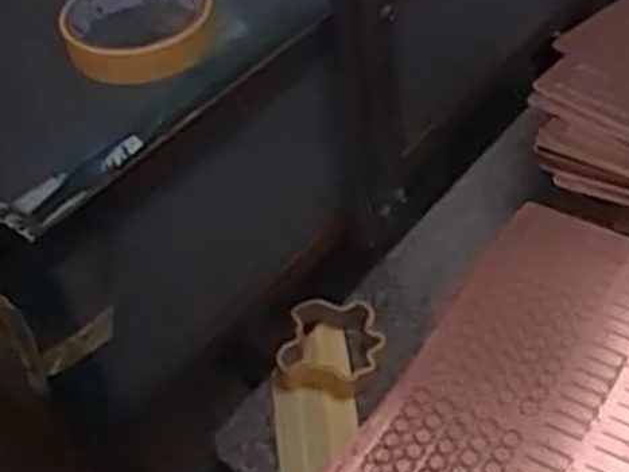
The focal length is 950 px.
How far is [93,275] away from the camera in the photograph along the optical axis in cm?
50.5

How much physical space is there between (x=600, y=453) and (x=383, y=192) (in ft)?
0.812

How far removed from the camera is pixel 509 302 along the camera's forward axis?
593 millimetres

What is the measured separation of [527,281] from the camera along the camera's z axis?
1.984ft

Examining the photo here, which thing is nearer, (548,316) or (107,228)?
(107,228)

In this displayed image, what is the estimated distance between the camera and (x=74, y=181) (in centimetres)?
48.5

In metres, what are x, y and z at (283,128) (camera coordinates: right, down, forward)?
(-0.018, -0.063, 0.557)

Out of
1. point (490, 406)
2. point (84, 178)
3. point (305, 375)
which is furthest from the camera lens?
point (305, 375)

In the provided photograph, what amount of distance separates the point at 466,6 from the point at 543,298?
355mm

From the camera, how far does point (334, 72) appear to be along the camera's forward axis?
22.35 inches

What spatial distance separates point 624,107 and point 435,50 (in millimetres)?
249

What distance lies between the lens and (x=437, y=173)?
2.513ft

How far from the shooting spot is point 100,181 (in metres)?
0.487

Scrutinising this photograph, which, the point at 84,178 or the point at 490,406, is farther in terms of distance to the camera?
the point at 490,406

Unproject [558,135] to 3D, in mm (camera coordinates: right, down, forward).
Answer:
(173, -71, 662)

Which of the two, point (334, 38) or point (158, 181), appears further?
point (334, 38)

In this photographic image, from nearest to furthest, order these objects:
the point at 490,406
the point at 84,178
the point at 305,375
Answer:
the point at 84,178, the point at 490,406, the point at 305,375

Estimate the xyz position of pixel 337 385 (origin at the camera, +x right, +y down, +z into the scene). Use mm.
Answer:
(16, 102, 650)

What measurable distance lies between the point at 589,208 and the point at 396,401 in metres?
0.227

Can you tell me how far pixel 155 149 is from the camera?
1.659 feet

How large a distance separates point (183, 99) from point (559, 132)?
11.07 inches

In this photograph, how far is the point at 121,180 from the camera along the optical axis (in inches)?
19.33

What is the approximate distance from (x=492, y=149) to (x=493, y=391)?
0.970 feet
